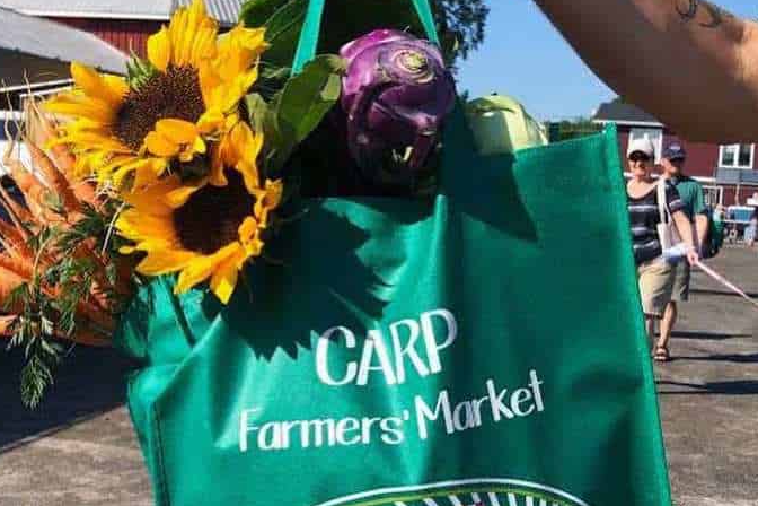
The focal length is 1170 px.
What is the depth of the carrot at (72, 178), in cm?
128.8
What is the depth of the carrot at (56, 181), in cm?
131.8
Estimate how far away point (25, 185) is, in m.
1.41
